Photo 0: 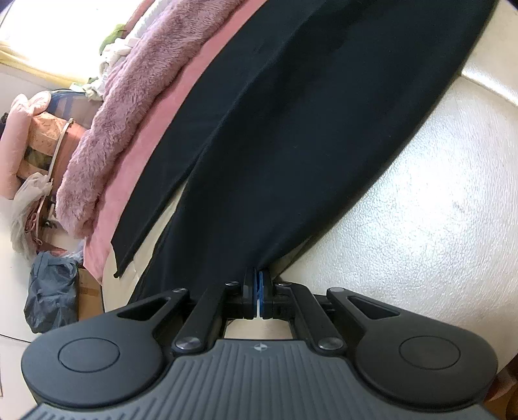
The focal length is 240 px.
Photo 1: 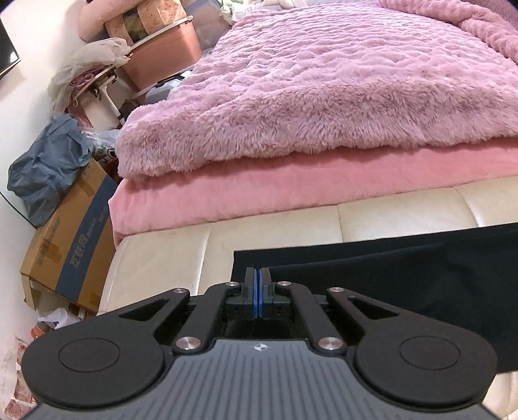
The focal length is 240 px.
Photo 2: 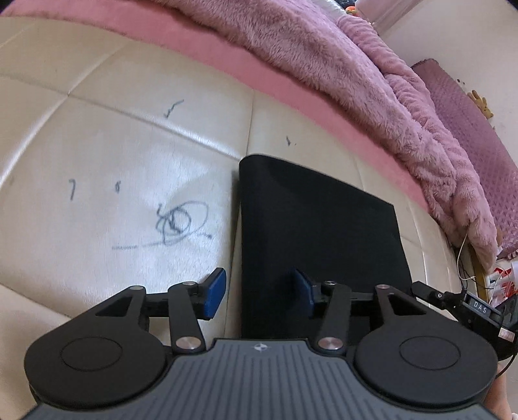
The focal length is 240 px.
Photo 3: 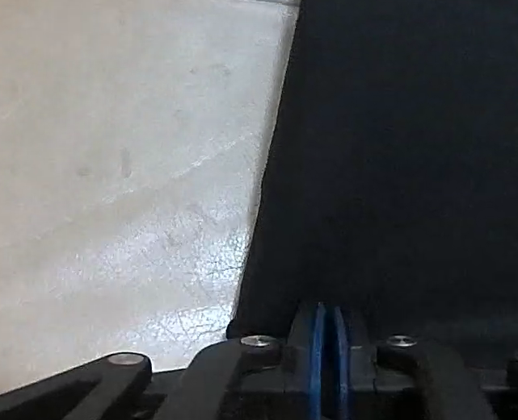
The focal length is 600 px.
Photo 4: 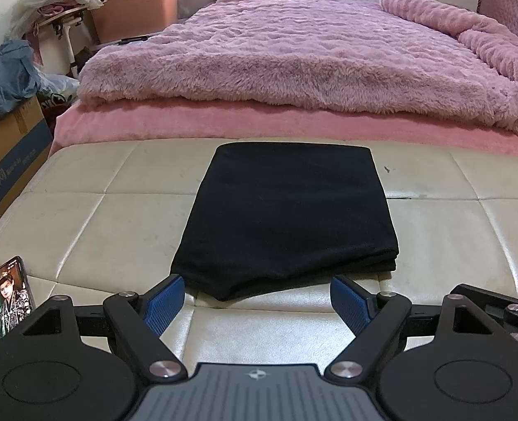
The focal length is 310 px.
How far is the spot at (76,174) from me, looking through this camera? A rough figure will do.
Roughly 20 inches.
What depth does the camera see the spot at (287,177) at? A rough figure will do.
Roughly 16 inches.
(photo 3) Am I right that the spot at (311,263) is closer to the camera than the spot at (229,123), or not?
Yes.
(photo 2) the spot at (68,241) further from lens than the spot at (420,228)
No.
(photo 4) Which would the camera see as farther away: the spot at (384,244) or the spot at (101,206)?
The spot at (101,206).
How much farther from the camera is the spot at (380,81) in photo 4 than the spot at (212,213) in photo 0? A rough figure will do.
13 inches.
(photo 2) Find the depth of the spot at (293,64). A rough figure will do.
Roughly 14 inches.
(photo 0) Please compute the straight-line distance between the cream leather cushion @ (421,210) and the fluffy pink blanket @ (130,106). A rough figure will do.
Roughly 19 inches.
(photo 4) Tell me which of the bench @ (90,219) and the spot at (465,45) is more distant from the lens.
The spot at (465,45).
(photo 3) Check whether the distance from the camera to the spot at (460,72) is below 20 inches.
Yes.
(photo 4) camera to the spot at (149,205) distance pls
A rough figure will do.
Roughly 17 inches.
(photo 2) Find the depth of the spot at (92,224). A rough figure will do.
Roughly 5 inches.
